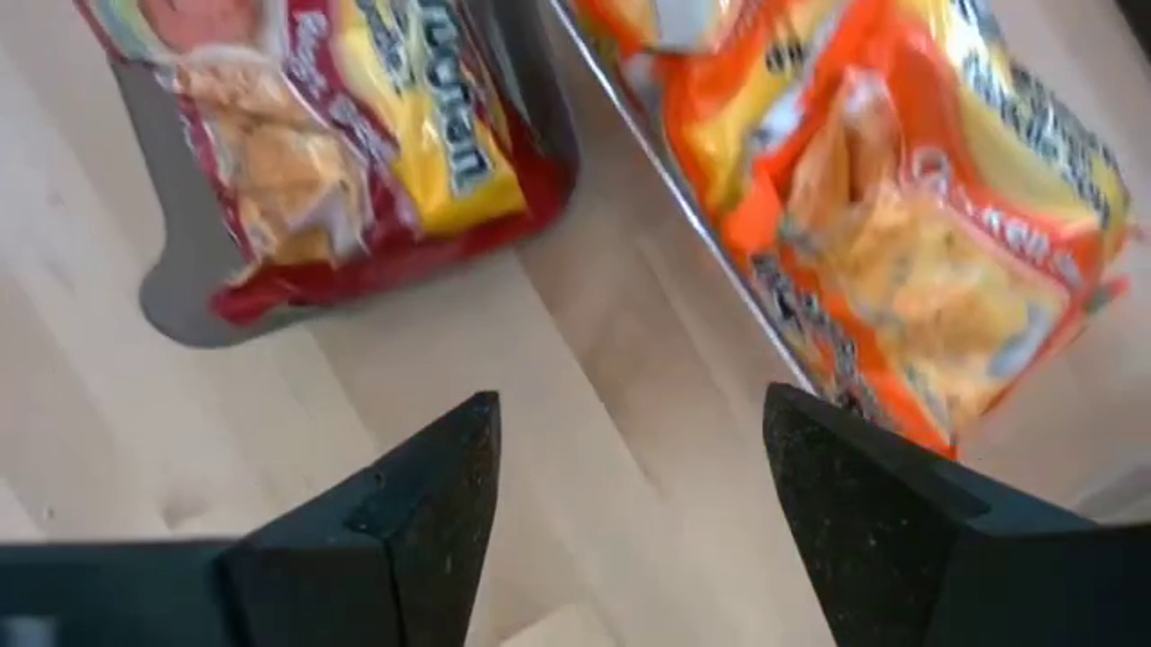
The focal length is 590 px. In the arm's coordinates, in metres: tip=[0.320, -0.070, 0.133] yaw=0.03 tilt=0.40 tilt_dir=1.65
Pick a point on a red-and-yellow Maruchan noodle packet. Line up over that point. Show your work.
Red-and-yellow Maruchan noodle packet: pixel (925, 230)
Going straight down, the gripper lands at: (609, 377)
Gap right in the picture ≈ 0.090 m
Gap up in the picture ≈ 0.047 m
Picture right, in the arm's axes = (cos(yaw), sin(yaw)) = (cos(0.03), sin(0.03)) = (1.000, 0.030)
Picture up, in the arm's axes = (-sin(yaw), cos(yaw)) = (-0.030, 1.000)
Move = gap right * picture right + gap up * picture up = 0.090 * (1.000, 0.030) + 0.047 * (-0.030, 1.000) = (0.089, 0.050) m
Goal = tip + move = (0.320, -0.070) + (0.089, 0.050) = (0.409, -0.020) m
Distance to move = sqrt(0.089^2 + 0.050^2) = 0.102 m
Lined up to begin with (within 0.02 m)? 0.102 >= 0.02, so no
